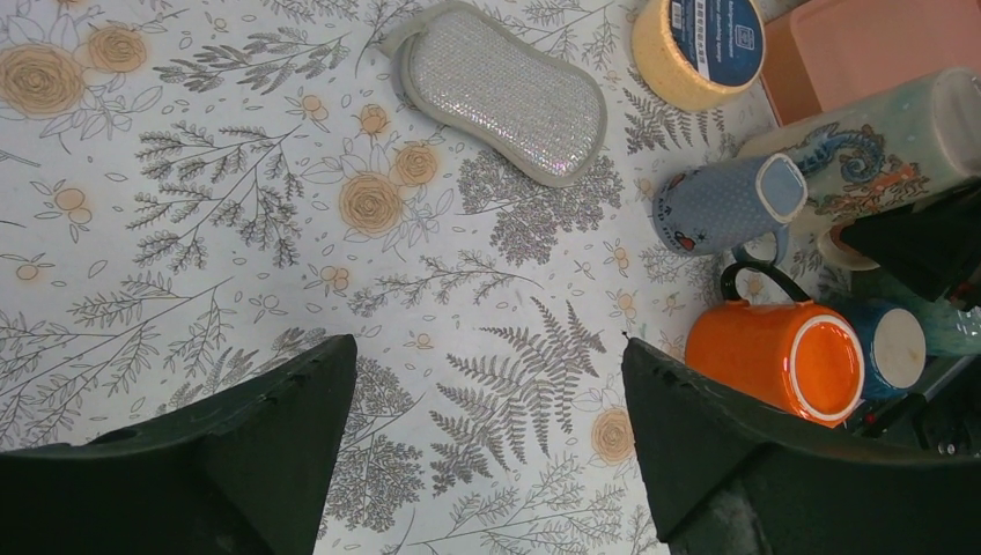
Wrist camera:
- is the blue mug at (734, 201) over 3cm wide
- Yes.
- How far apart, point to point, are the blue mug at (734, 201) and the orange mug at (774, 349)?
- 10cm.
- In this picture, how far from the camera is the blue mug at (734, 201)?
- 33cm.
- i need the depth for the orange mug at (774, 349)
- 32cm.
